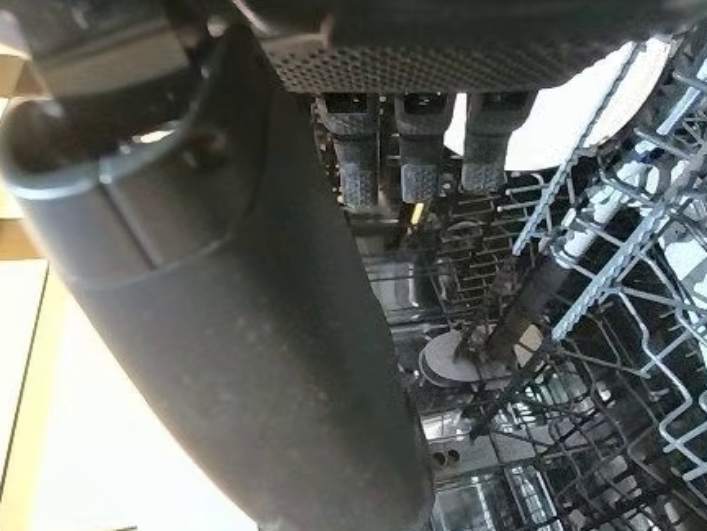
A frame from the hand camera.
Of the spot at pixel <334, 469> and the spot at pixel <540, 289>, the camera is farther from the spot at pixel <540, 289>.
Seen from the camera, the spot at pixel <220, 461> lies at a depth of 6 centimeters.
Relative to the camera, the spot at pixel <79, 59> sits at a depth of 5 centimeters.
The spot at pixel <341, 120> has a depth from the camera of 14 centimeters.
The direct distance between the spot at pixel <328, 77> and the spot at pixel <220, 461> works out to 6 centimeters.
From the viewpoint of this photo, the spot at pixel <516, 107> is 13 centimeters away.
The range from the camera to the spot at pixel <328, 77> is 8 centimeters.
